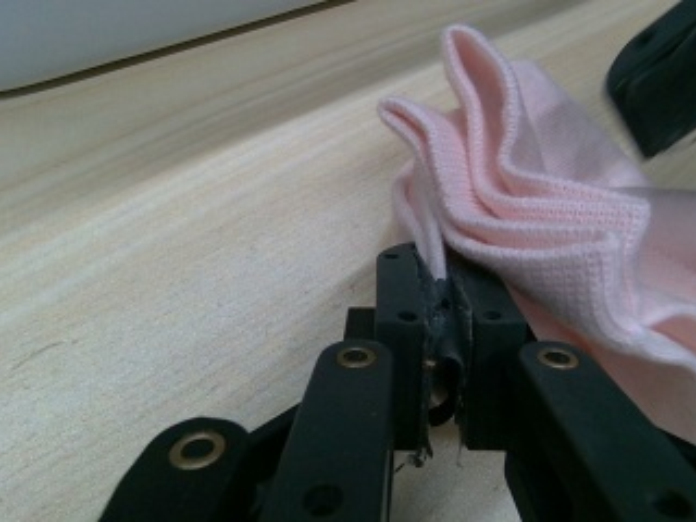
What distance separates pixel <490, 479> from the camera?
Answer: 9.3 cm.
What distance separates the pink cloth at <557, 229> from the camera?
Answer: 7.3 cm.
What distance separates pixel <666, 27> from the camera?
Answer: 8.3 cm.
What distance separates pixel <264, 283> from the camera?
Answer: 11.5 cm.
What distance separates pixel <525, 244> from the camera?
Answer: 7.7 cm.
What distance separates pixel <214, 42> from the camera?
Answer: 16.0 cm.
If I drew a straight line from the pink cloth at <557, 229> to pixel <264, 283>, how long would it be?
Answer: 6.9 cm.
